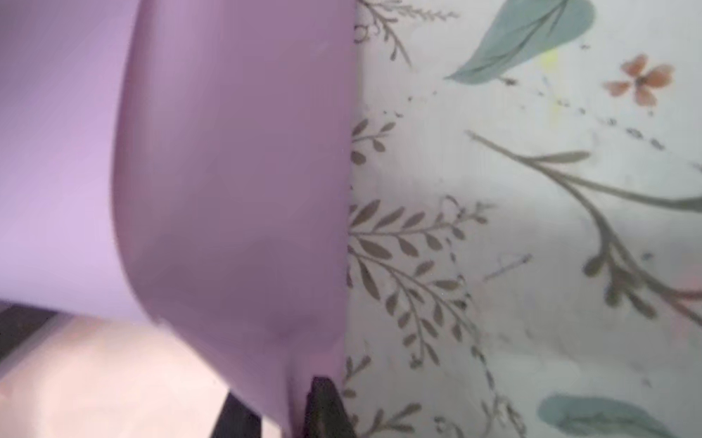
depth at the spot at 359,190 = 13.2 cm
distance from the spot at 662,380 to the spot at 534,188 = 3.9 cm
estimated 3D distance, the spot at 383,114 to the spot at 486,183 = 3.2 cm
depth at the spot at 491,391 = 11.3 cm
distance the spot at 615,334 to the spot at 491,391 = 2.7 cm
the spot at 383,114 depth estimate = 13.1 cm
